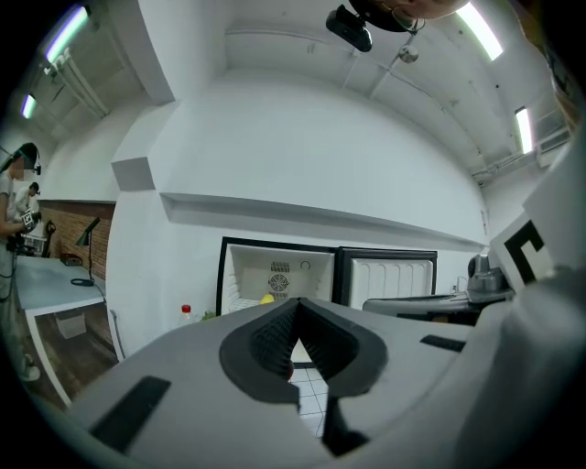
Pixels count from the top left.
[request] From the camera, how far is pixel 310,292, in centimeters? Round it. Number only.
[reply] 63
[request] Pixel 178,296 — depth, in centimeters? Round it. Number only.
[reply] 65
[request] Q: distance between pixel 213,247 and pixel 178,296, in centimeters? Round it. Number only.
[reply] 39
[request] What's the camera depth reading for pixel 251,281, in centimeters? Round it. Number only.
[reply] 61
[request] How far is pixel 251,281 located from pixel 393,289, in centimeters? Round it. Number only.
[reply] 58
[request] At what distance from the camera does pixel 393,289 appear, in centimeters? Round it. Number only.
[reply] 39
